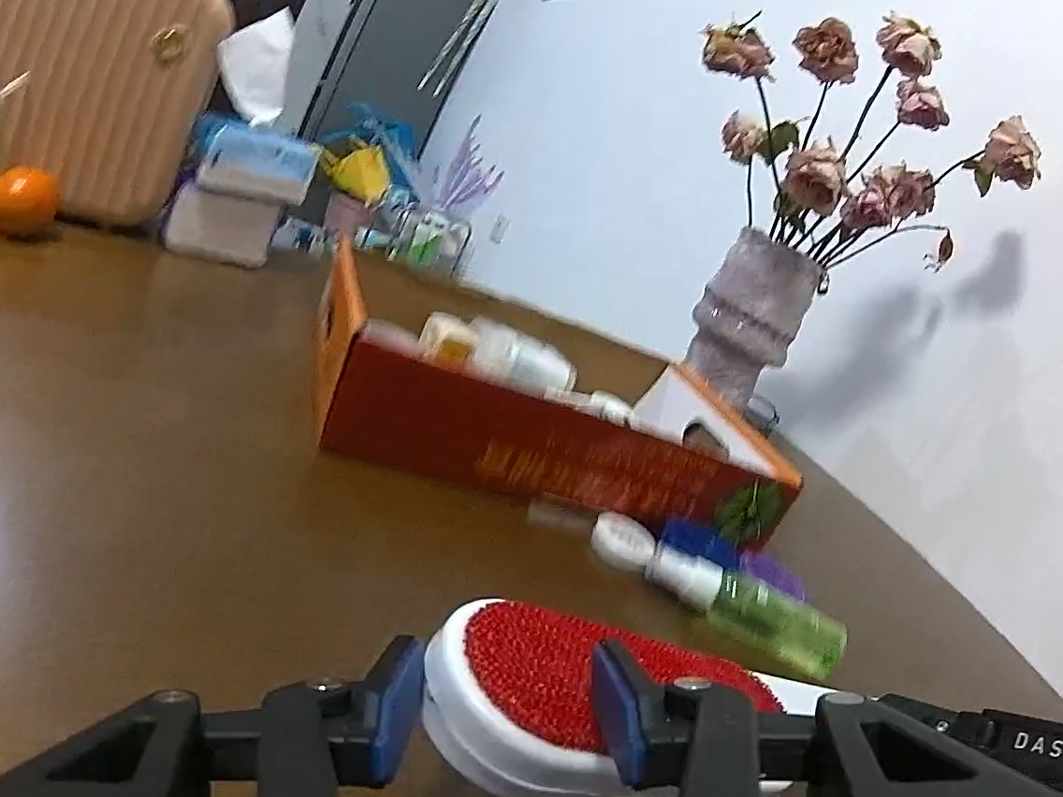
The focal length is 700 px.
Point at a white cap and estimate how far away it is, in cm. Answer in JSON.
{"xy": [617, 539], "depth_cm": 40.4}
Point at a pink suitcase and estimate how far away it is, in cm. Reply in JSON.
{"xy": [118, 41], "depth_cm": 42.3}
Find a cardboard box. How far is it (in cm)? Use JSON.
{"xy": [383, 404], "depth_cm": 35.3}
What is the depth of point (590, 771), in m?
0.14
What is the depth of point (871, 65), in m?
0.92
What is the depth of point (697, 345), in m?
0.86
